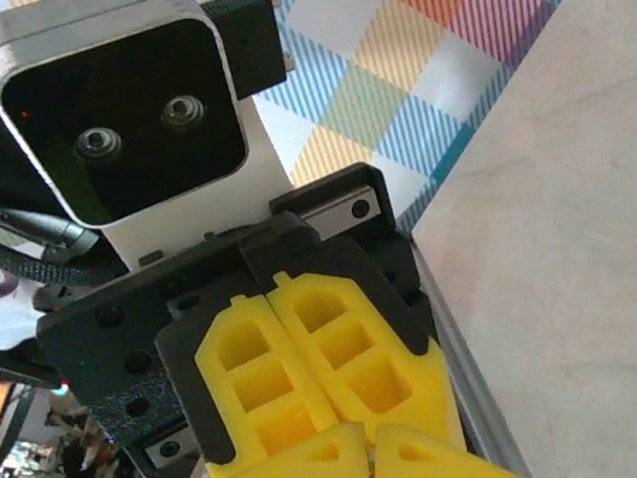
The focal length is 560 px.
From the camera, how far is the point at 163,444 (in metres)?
0.162

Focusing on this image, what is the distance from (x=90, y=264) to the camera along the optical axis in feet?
0.687

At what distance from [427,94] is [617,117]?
285 millimetres

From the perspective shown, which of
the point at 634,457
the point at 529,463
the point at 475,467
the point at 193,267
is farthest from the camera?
the point at 529,463

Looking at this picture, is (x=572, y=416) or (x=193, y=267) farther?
(x=572, y=416)

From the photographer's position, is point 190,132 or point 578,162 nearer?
point 190,132

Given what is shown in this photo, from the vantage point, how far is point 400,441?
0.082 meters

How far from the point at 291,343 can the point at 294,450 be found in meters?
0.043

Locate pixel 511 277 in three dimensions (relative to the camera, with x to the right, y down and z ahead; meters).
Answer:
(0.179, 0.036, 0.505)

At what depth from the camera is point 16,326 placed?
374mm

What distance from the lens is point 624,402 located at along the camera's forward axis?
35.3 cm

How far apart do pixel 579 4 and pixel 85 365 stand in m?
0.597

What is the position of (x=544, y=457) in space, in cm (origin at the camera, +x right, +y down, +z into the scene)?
(16.7, 16.2, 39.8)

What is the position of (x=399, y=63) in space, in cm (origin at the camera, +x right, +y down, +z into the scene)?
(9.9, -21.5, 67.7)

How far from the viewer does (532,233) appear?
1.636ft

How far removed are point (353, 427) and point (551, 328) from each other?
39.7 cm

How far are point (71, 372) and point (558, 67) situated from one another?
0.557 metres

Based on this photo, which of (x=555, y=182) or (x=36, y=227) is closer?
(x=36, y=227)

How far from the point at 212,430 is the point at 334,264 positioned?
4.9 centimetres

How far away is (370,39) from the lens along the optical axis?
0.660m

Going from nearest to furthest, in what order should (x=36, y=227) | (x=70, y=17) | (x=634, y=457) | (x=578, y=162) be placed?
(x=70, y=17) < (x=36, y=227) < (x=634, y=457) < (x=578, y=162)

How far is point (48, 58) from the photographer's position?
104 mm

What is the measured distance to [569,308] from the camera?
427 mm
